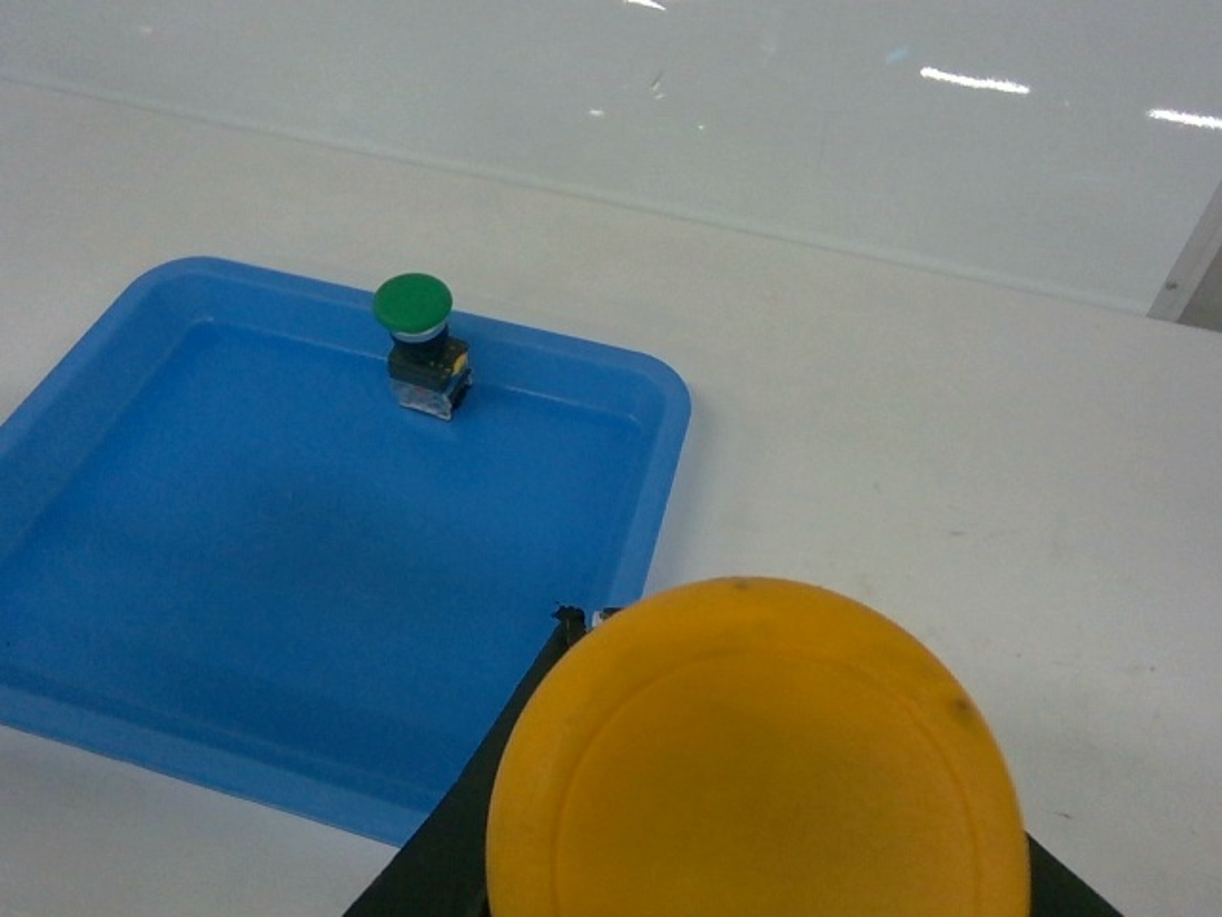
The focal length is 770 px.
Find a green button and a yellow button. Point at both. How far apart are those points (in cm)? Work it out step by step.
Green button: at (419, 341), depth ≈ 37.2 cm
Yellow button: at (755, 786), depth ≈ 6.4 cm
Gap across the image ≈ 14.4 cm
Depth gap = 37.2 - 6.4 = 30.8 cm
Total distance = √(gap across the image² + depth gap²) = √(14.4² + 30.8²) = 34.0 cm
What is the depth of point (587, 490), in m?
0.400
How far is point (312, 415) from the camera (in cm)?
41.9
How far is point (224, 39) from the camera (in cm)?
55.1
